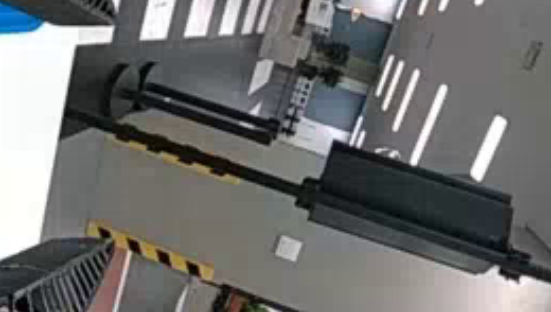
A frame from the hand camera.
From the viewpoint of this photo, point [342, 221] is 171.7 centimetres away.
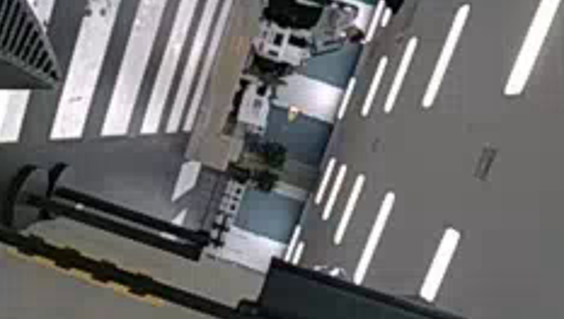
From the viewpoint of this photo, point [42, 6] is 201.0 centimetres away.
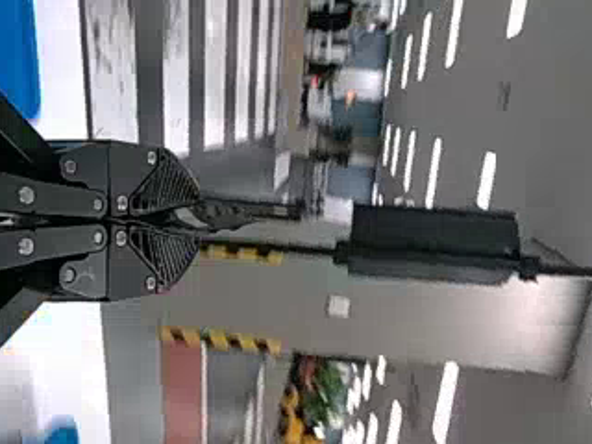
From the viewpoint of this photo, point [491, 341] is 237.7 centimetres away.
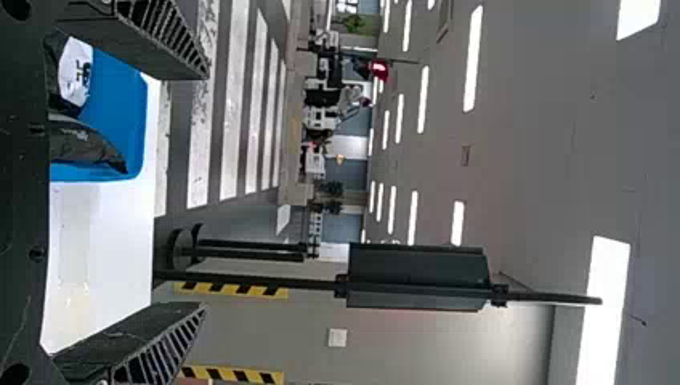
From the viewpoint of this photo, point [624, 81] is 197.6 centimetres away.
